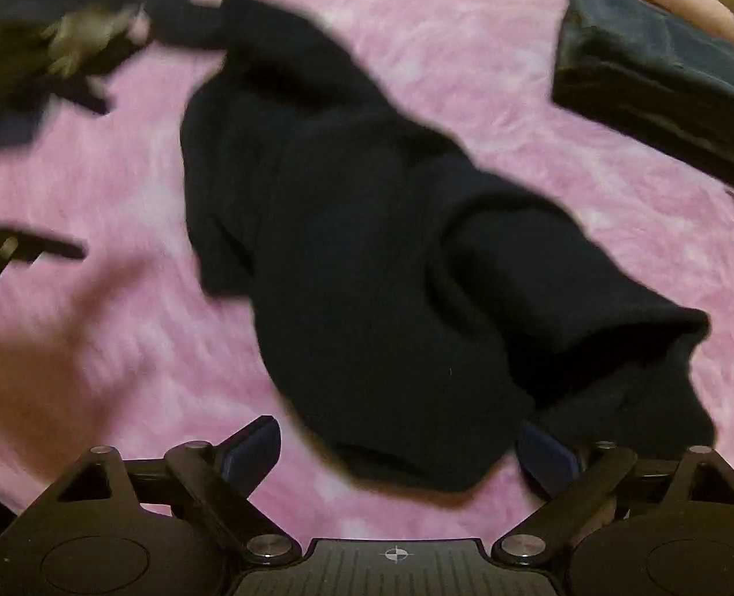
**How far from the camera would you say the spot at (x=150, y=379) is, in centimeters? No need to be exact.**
26

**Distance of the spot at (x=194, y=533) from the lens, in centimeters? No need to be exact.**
6

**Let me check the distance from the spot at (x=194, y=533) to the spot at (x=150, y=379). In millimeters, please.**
232

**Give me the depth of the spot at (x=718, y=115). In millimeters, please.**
347

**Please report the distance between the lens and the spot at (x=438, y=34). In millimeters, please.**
466

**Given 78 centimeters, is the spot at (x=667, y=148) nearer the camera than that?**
Yes

